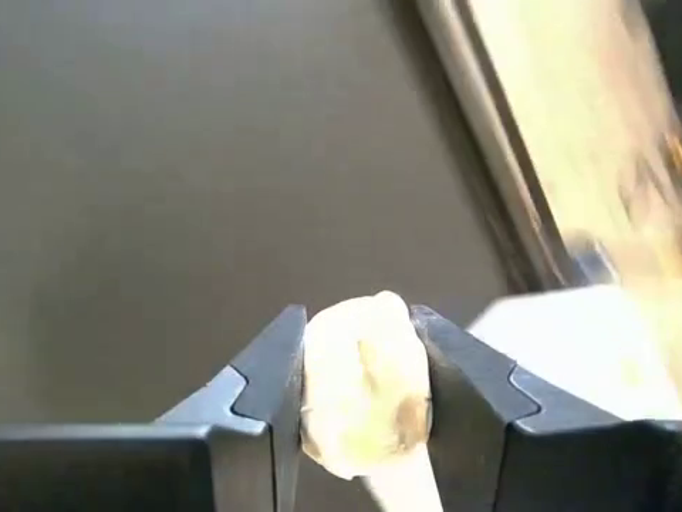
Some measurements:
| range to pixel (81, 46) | 23.0 cm |
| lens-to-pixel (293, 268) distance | 29.0 cm |
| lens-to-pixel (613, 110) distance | 198.7 cm |
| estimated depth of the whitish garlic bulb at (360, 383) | 8.7 cm |
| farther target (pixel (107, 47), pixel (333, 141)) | pixel (333, 141) |
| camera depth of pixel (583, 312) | 35.4 cm |
